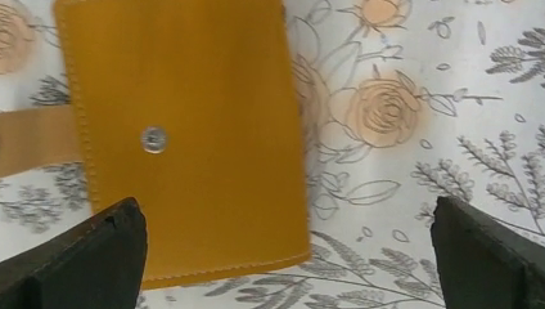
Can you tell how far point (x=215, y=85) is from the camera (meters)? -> 0.191
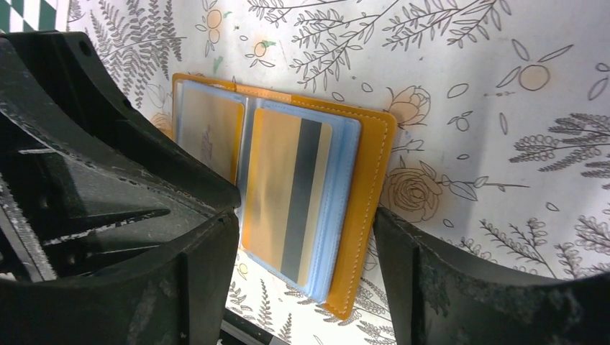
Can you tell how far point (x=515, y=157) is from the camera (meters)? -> 0.119
